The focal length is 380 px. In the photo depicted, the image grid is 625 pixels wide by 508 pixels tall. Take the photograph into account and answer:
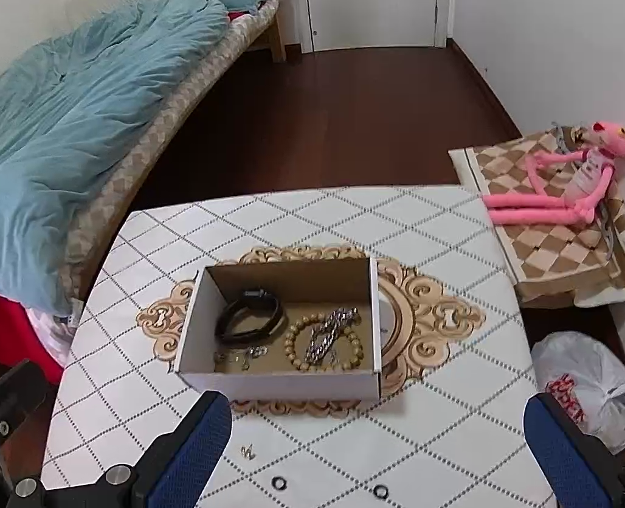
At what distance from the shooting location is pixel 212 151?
154.3cm

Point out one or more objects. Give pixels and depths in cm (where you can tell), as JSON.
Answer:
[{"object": "beaded bracelet", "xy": [356, 351]}, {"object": "black band", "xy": [252, 316]}, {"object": "pink plush toy", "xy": [589, 171], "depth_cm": 63.8}, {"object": "small earring", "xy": [247, 449], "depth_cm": 31.9}, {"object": "open cardboard box", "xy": [191, 322], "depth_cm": 34.5}, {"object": "white plastic bag", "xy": [587, 389], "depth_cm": 50.9}]

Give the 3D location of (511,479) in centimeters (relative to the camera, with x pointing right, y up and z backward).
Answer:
(17.0, -19.9, -25.3)

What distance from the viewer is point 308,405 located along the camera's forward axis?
0.34m

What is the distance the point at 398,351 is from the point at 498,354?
0.10m

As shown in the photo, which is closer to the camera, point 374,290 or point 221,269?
point 374,290

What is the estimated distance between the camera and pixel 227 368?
14.92 inches

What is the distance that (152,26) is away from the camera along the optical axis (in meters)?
1.19

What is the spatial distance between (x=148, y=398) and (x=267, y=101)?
170.3 centimetres

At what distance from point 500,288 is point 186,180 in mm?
1307

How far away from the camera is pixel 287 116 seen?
1.65m

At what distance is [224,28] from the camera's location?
121.9 centimetres

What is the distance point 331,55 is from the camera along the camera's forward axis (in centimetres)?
217.6

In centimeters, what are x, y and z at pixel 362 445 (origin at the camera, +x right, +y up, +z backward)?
(4.0, -17.2, -30.6)

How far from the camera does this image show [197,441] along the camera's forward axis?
8.7cm

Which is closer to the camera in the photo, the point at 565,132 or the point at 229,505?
the point at 229,505

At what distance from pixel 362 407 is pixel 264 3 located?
196.2 centimetres

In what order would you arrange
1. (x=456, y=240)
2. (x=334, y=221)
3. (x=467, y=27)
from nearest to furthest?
1. (x=456, y=240)
2. (x=334, y=221)
3. (x=467, y=27)
